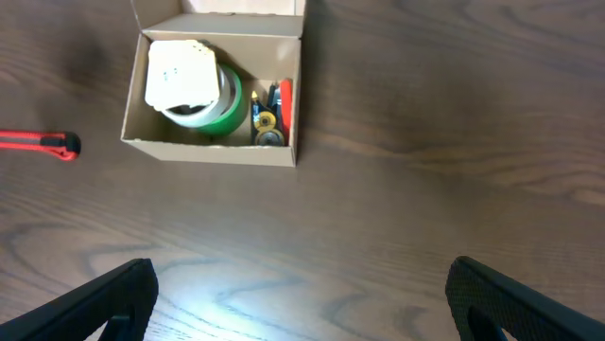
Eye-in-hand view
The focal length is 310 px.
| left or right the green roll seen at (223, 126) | left |
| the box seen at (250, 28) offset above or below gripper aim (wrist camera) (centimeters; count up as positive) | 7.2 |
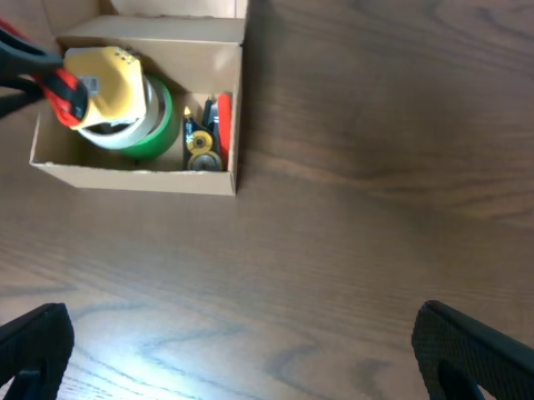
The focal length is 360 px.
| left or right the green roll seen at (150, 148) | left |
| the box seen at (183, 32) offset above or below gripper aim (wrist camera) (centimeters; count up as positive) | 7.3 |
